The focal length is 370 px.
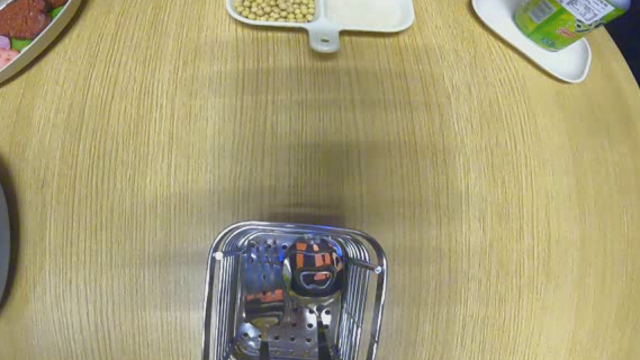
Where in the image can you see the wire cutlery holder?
(293, 320)

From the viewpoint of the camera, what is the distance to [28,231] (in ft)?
0.780

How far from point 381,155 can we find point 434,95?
7.9 cm

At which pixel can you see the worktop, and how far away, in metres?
(506, 224), 0.261 metres

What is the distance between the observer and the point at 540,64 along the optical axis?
0.292m

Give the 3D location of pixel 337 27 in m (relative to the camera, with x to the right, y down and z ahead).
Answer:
(0.019, -0.145, 0.278)

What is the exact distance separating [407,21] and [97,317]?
37.2 cm

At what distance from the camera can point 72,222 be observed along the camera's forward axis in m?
0.242

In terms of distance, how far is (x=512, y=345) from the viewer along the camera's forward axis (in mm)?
240

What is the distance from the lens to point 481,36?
30.3cm

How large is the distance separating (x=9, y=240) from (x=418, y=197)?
325mm

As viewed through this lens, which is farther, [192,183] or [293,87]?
[293,87]

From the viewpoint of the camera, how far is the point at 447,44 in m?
0.296

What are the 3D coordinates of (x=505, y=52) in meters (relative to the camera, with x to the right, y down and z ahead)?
(0.177, -0.152, 0.301)

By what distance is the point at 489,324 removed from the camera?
242 mm

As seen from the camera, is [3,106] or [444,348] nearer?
[444,348]

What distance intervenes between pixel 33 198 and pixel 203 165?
15.7 centimetres

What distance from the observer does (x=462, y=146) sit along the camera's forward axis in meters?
0.273
